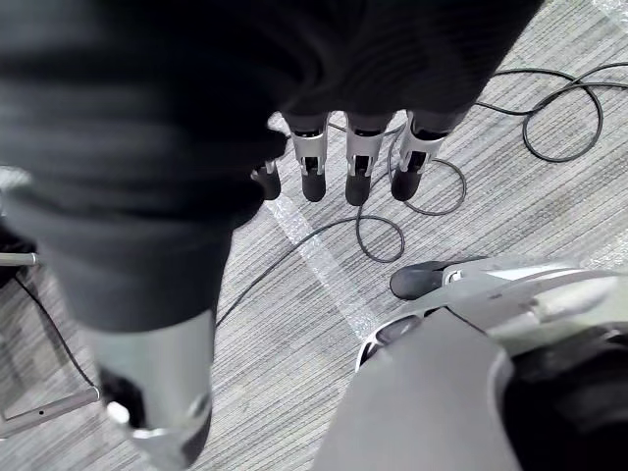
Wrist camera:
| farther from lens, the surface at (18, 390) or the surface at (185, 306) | the surface at (18, 390) |
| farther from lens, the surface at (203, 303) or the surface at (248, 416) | the surface at (248, 416) |
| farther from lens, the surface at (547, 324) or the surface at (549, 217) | the surface at (549, 217) |
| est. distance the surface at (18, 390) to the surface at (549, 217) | 1332 mm |
